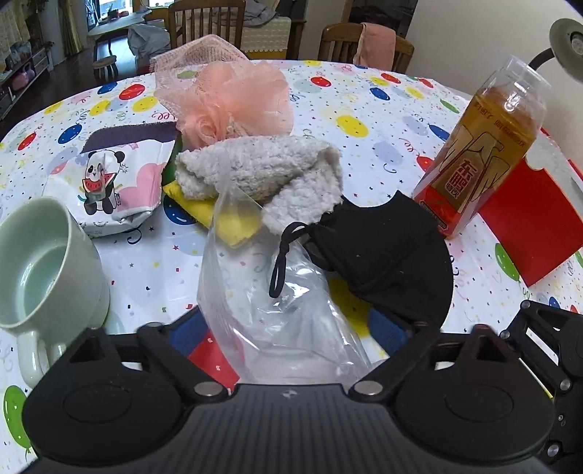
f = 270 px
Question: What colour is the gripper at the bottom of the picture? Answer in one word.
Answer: Black

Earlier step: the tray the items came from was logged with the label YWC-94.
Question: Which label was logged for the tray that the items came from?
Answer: The tray was logged with the label YWC-94.

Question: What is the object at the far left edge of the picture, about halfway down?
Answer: It is a pale green mug with a handle.

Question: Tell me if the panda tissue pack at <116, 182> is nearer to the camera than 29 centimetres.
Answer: Yes.

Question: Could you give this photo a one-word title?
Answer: Clutter

